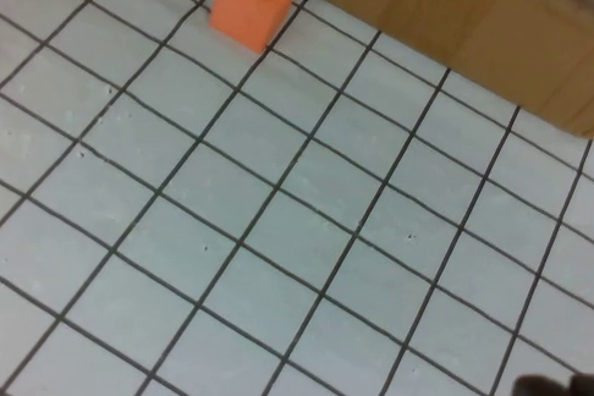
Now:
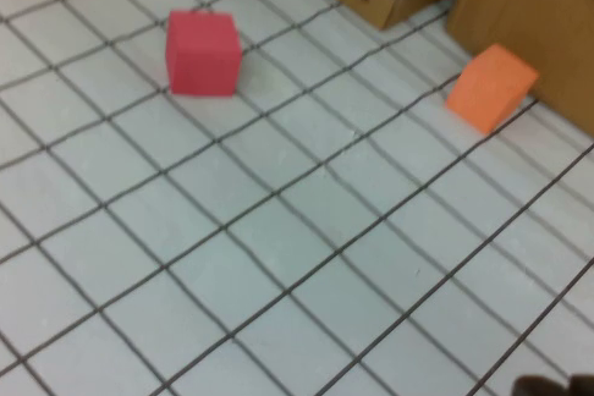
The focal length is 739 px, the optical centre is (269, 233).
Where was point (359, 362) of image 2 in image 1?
[155, 377]
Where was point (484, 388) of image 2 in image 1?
[289, 364]
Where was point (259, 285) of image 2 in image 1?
[28, 318]
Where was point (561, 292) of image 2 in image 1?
[357, 227]
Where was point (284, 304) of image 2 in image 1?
[59, 333]
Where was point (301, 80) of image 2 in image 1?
[33, 30]
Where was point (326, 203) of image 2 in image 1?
[90, 191]
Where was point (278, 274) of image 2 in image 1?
[46, 299]
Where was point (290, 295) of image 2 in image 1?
[64, 320]
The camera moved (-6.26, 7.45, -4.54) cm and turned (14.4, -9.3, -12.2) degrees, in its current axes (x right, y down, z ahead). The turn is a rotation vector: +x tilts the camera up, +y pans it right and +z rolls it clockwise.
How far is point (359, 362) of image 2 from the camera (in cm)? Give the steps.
In image 1: (155, 377)
Lens distortion: small
With the camera's turn undone = (155, 377) rotated by (-14.4, 9.3, 12.2) degrees = (221, 562)
Disparity in y = 562 - 362 = 200 px
Pixels from centre = 562 - 233 = 329 px
Depth = (focal length * move down - pixels from centre * move ahead) / disparity = (739 * 7.45 - 329 * (-4.54)) / 200 = (5505.55 - (-1493.66)) / 200 = 6999.21 / 200 = 35.0 cm
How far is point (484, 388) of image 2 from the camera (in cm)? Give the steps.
In image 1: (289, 364)
Lens distortion: small
With the camera's turn undone = (289, 364) rotated by (-14.4, 9.3, 12.2) degrees = (365, 587)
Disparity in y = 587 - 388 = 199 px
Pixels from centre = 587 - 233 = 354 px
Depth = (focal length * move down - pixels from centre * move ahead) / disparity = (739 * 7.45 - 354 * (-4.54)) / 199 = (5505.55 - (-1607.16)) / 199 = 7112.71 / 199 = 35.7 cm
